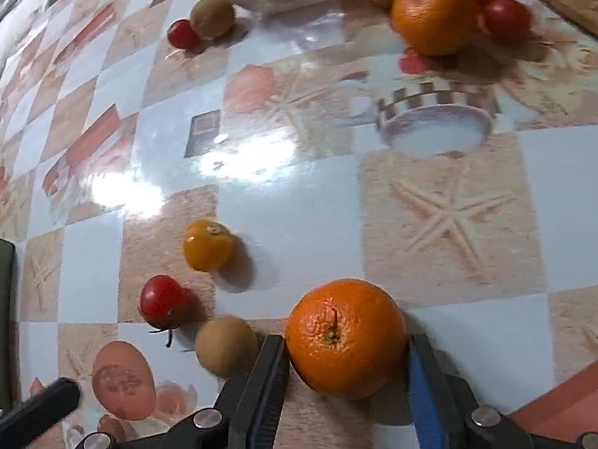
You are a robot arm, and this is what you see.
* **the orange at (345, 332) real width:** 3.6 cm
* **the curved wooden strip camera depth:** 12.5 cm
* **the orange at (345, 332) distance from the brown fruit at (211, 17):** 18.6 cm
* **depth of the red tomato at (506, 20):** 12.8 cm
